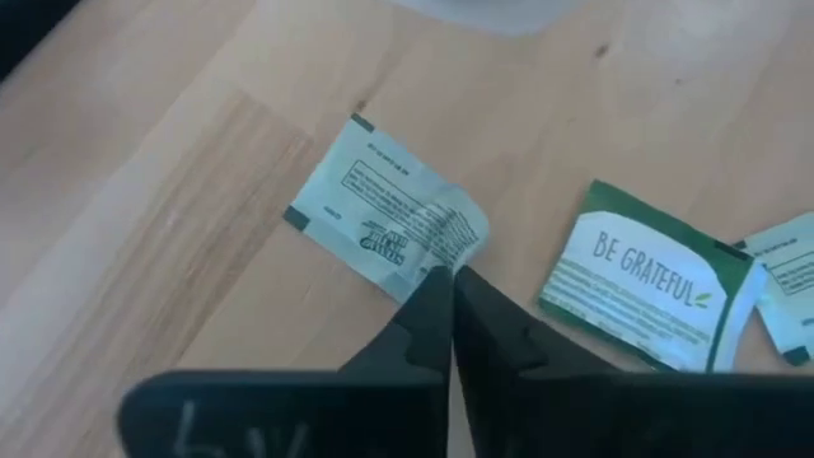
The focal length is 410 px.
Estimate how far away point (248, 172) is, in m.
0.112
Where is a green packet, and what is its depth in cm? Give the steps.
Pixel: (642, 293)
Edges: (566, 243), (742, 330)
Apparent span = √((742 − 566)² + (330 − 243)²) = 196 px
Physical span ≈ 5.0 cm
Distance from the camera = focal length × physical span ÷ apparent span = 410 × 5.0 ÷ 196 = 10.5 cm
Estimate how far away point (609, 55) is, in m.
0.119
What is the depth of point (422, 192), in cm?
11.0
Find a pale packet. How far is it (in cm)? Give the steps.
Pixel: (387, 228)
Edges: (318, 165), (458, 266)
Apparent span = √((458 − 318)² + (266 − 165)²) = 173 px
Physical span ≈ 4.6 cm
Distance from the camera = focal length × physical span ÷ apparent span = 410 × 4.6 ÷ 173 = 10.9 cm
